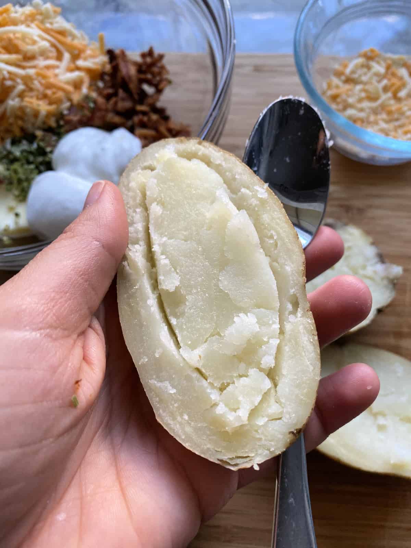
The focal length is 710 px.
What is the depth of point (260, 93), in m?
0.376
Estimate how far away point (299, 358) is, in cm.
25.2
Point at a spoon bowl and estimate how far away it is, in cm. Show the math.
Location: (293, 161)
Endpoints: (278, 100), (311, 240)
Apparent size = sqrt((311 - 278)^2 + (240 - 100)^2) = 144 px
True size: about 6.2 cm
Distance = focal length * true size / apparent size = 710 * 6.2 / 144 = 30.6 cm
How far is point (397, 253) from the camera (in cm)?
34.9
